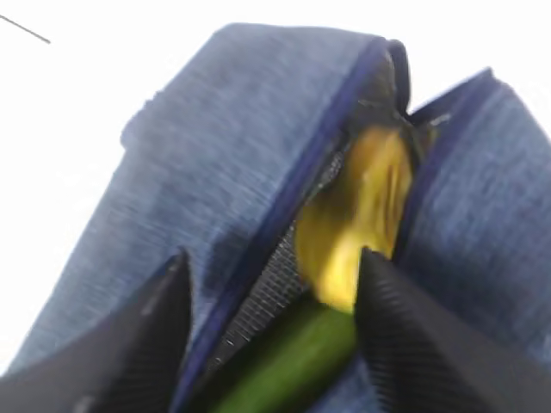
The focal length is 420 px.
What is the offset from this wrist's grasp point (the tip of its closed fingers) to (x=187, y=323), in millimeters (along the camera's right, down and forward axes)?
(-23, 10, -7)

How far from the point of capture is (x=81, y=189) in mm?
461

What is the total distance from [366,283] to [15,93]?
22.57 inches

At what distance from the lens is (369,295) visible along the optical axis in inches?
4.16

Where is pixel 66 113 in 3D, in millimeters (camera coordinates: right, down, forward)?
(-247, -91, 498)

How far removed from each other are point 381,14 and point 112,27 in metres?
0.32

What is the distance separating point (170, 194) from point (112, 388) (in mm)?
62

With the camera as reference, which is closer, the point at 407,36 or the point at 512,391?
the point at 512,391

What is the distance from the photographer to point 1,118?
54.2 cm

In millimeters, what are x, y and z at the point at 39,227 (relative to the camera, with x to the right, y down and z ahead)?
(-274, 42, 490)

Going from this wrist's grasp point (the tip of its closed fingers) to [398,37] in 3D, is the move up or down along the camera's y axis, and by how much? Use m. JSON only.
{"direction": "up", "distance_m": 0.137}

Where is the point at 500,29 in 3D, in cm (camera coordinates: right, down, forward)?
(14.2, -10.3, 27.2)

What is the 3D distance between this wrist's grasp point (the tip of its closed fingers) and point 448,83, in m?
0.22

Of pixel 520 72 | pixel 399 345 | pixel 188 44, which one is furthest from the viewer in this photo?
pixel 188 44

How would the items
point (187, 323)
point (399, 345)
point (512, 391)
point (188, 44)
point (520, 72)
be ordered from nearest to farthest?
point (512, 391), point (399, 345), point (187, 323), point (520, 72), point (188, 44)

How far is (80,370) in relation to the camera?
0.07 metres

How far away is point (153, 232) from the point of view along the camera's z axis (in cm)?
12.1

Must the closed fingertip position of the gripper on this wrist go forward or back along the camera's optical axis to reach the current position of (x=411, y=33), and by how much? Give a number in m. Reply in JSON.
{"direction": "forward", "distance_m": 0.181}

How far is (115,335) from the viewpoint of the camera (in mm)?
77

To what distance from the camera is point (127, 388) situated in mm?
71

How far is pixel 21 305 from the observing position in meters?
0.48

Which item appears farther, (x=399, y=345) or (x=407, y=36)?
(x=407, y=36)

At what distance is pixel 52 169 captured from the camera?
0.49m

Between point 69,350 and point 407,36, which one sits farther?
point 407,36

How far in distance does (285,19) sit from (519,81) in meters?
0.19

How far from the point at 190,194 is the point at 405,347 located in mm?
67

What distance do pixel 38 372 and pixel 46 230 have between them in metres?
0.47
